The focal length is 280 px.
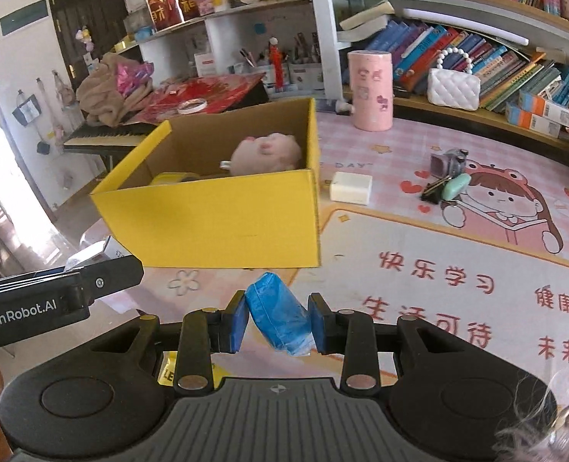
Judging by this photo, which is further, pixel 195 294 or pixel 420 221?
pixel 420 221

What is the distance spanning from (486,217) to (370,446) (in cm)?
39.1

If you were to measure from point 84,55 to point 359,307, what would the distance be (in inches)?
94.02

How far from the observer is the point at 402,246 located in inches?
12.14

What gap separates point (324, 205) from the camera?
0.381 m

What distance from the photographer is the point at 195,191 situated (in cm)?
24.5

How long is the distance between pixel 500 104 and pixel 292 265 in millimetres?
640

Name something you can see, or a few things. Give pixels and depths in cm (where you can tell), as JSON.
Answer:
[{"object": "yellow tape roll", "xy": [172, 177]}, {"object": "open yellow cardboard box", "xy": [225, 214], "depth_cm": 26.1}, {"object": "pink plush pig", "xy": [268, 153], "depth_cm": 33.9}, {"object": "bench", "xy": [421, 283], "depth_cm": 26.8}, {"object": "blue plastic packet", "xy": [279, 318], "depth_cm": 12.4}, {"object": "mint tag", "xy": [446, 186], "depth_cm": 34.2}]

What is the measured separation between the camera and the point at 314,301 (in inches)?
4.78

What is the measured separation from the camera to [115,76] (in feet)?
2.999

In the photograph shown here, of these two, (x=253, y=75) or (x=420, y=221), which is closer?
(x=420, y=221)

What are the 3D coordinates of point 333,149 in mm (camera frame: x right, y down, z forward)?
(90, -148, 503)

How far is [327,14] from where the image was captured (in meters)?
0.507

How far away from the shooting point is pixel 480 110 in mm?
518

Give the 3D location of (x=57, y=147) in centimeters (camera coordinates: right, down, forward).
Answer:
(-194.8, -72.6, 181.7)

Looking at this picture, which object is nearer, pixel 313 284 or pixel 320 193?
pixel 313 284

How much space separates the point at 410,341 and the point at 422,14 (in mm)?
673

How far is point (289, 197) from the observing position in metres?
0.243
